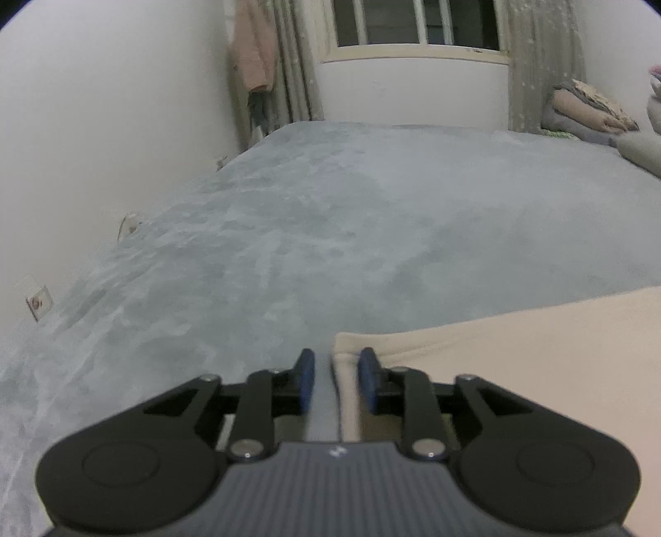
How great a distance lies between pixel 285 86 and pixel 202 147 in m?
0.72

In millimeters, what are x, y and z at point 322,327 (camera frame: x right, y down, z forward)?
(-10, 29, 196)

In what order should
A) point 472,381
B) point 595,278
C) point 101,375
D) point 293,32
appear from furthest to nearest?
point 293,32, point 595,278, point 101,375, point 472,381

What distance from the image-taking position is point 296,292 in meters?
0.23

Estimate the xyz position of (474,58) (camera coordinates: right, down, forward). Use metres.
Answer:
(0.992, -1.613, 1.597)

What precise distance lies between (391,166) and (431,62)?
1858mm

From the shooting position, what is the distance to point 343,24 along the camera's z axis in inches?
65.20

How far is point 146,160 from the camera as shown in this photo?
1092mm

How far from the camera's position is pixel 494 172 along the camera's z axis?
468mm

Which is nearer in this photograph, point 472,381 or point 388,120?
point 472,381

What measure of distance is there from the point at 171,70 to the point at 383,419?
1752mm

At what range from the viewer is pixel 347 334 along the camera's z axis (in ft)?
0.53

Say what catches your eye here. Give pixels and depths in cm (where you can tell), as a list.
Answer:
- grey bed cover [330, 247]: 28.4 cm
- pink garment [252, 54]: 141.6 cm
- cream garment [516, 371]: 13.3 cm
- window [417, 24]

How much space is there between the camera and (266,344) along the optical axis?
0.610 ft

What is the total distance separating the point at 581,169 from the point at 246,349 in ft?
2.58

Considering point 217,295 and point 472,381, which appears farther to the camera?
point 217,295

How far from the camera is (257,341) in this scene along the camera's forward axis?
18.8 centimetres

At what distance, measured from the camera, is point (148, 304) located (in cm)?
22.4
